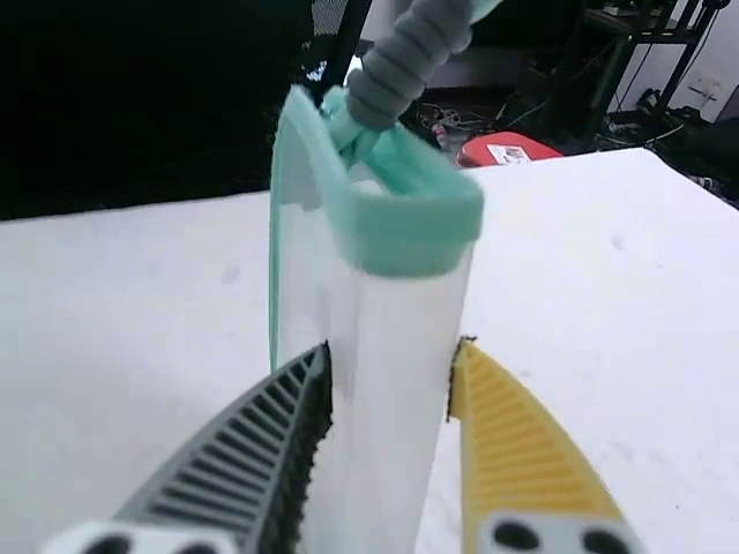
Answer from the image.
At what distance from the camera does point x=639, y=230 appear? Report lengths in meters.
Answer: 0.490 m
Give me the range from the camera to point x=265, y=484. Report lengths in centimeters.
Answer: 8.9 cm
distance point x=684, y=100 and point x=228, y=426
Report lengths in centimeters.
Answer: 268.9 cm
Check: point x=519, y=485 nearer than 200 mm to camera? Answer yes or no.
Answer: Yes
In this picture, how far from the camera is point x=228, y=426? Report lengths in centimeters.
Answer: 10.1 cm
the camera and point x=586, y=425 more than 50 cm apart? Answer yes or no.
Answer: No
